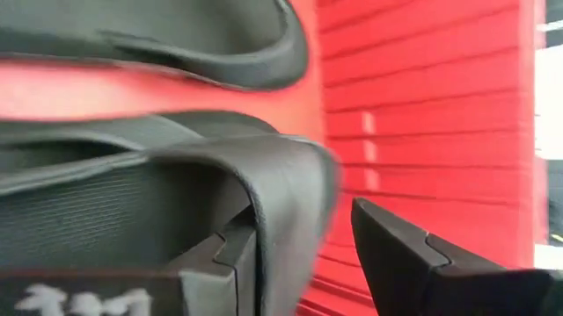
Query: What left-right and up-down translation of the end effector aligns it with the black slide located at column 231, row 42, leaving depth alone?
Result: 52 millimeters left, 64 millimeters up
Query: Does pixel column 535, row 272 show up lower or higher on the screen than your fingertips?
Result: lower
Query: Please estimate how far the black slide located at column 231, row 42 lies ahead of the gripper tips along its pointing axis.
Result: 153 millimeters
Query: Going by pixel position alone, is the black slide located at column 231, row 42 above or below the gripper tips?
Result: above
